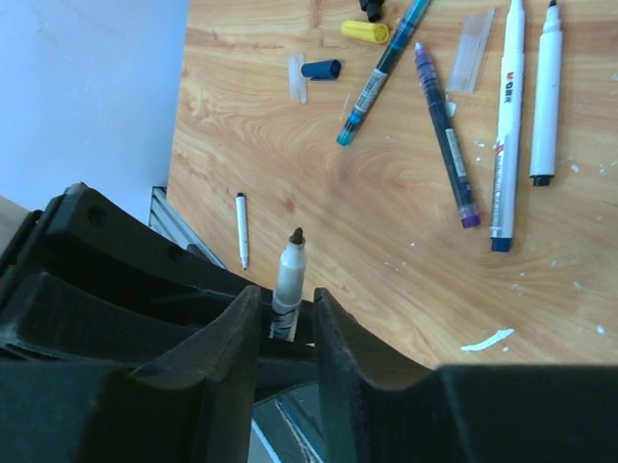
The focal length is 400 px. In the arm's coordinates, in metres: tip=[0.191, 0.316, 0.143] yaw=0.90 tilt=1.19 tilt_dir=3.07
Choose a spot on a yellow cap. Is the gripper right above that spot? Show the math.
Yellow cap: at (376, 33)
Going straight down, the gripper lands at: (471, 278)
Offset right in the image: about -0.059 m
Offset up in the image: about 0.163 m
Image right, in the arm's axes = (cos(yaw), sin(yaw)) = (cos(0.90), sin(0.90)) = (0.622, 0.783)
Image up, in the arm's axes = (-sin(yaw), cos(yaw)) = (-0.783, 0.622)
Move = offset right * image right + offset up * image up = -0.059 * (0.622, 0.783) + 0.163 * (-0.783, 0.622) = (-0.164, 0.055) m
New position = tip + move = (0.191, 0.316) + (-0.164, 0.055) = (0.027, 0.371) m
Distance to move = sqrt((-0.164)^2 + 0.055^2) = 0.173 m
Lined up (within 0.02 m)? 0.173 >= 0.02, so no
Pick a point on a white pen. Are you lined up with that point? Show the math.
White pen: at (548, 82)
Going straight down, the gripper lands at: (471, 278)
Offset right in the image: about 0.045 m
Offset up in the image: about 0.096 m
Image right, in the arm's axes = (cos(yaw), sin(yaw)) = (cos(0.90), sin(0.90)) = (0.622, 0.783)
Image up, in the arm's axes = (-sin(yaw), cos(yaw)) = (-0.783, 0.622)
Move = offset right * image right + offset up * image up = 0.045 * (0.622, 0.783) + 0.096 * (-0.783, 0.622) = (-0.047, 0.095) m
New position = tip + move = (0.191, 0.316) + (-0.047, 0.095) = (0.144, 0.411) m
Distance to move = sqrt((-0.047)^2 + 0.095^2) = 0.106 m
Lined up (within 0.02 m)? 0.106 >= 0.02, so no
